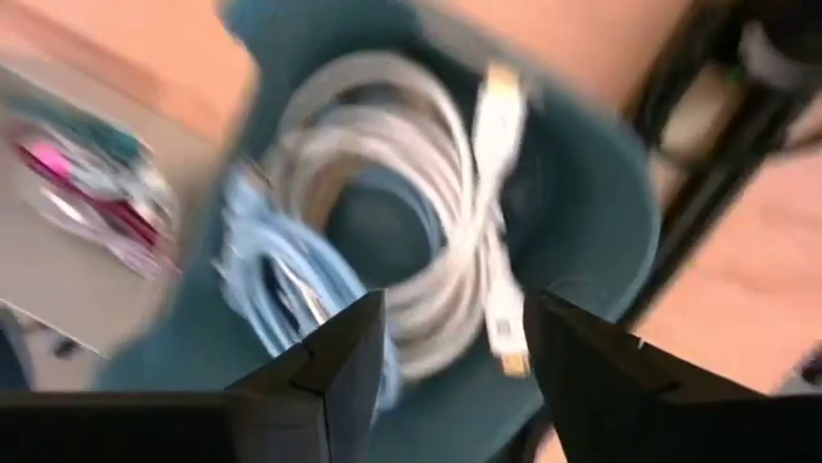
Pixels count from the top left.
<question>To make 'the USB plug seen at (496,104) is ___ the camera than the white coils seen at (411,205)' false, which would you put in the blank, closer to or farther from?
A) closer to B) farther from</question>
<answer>B) farther from</answer>
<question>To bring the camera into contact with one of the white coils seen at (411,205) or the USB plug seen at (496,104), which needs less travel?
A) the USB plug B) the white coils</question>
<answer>A) the USB plug</answer>
